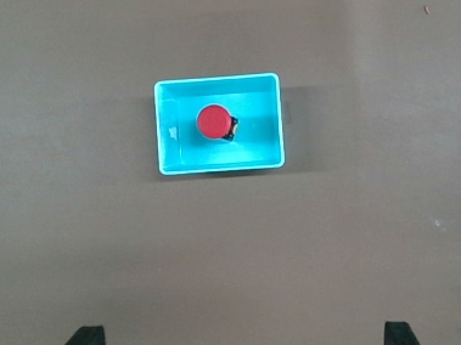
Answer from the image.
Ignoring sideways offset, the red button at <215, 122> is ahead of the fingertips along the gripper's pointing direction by 0.385 meters.
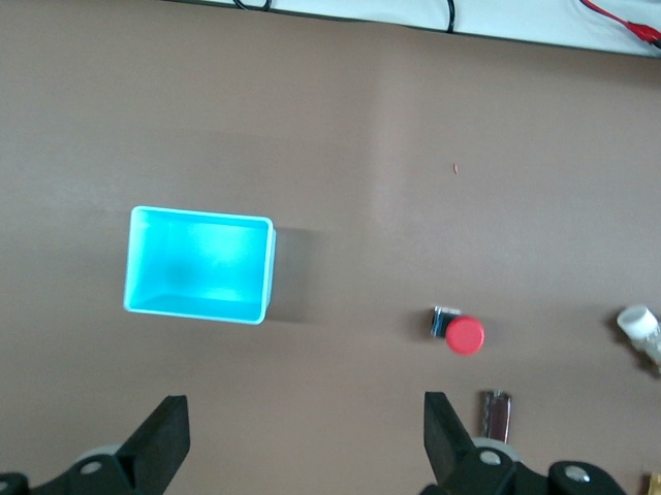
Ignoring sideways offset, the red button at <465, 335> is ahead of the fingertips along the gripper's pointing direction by 0.241 meters.
